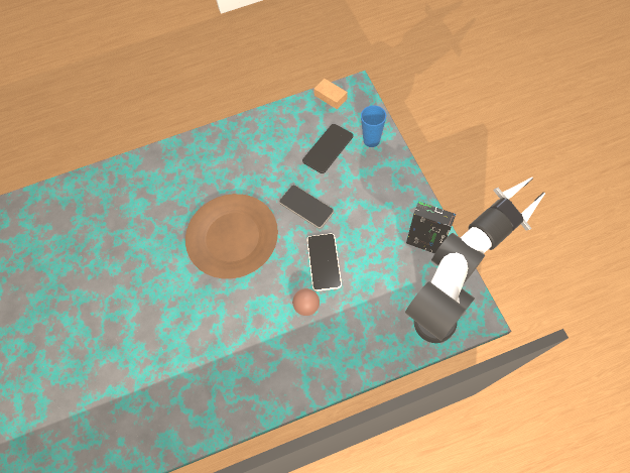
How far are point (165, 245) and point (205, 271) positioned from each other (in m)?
0.147

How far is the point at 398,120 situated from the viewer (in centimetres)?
223.7

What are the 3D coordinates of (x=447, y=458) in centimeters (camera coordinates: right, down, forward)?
(42.9, 72.1, 167.2)

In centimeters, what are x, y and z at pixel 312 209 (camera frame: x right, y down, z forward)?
(-0.6, -7.4, 139.1)

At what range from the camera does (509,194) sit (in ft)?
3.692

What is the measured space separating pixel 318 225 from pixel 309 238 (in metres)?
0.043

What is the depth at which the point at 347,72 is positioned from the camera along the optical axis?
236.6cm

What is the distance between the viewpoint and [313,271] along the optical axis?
1.316 metres

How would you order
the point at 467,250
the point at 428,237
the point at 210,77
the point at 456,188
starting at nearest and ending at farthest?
1. the point at 467,250
2. the point at 428,237
3. the point at 456,188
4. the point at 210,77

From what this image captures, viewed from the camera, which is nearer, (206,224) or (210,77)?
(206,224)

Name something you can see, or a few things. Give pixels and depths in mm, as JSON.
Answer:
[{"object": "phone", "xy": [324, 262], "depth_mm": 1325}, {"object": "plate", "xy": [231, 236], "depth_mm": 1376}, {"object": "box", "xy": [330, 93], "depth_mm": 1521}]

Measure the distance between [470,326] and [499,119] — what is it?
1.274 m

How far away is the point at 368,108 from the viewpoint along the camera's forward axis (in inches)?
54.97

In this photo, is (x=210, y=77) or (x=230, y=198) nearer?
(x=230, y=198)

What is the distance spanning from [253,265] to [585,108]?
1705 mm

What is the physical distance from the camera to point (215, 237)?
1.377 meters

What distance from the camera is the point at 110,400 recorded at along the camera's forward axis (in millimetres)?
1218

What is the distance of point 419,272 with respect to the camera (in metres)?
1.308
